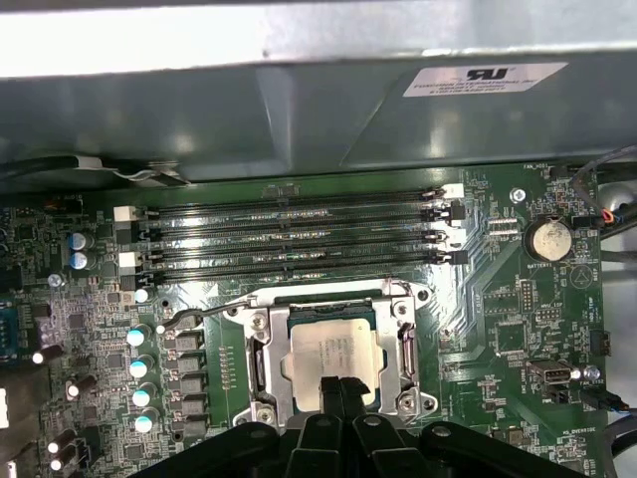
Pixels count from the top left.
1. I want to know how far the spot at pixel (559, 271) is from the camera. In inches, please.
7.9 in
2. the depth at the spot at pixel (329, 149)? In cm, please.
13.9 cm
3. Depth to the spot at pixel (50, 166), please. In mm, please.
133 mm
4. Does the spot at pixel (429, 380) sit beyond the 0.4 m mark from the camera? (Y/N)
N
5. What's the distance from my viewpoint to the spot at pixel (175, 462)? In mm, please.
91 mm
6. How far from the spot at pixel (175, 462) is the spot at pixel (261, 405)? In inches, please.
4.1 in
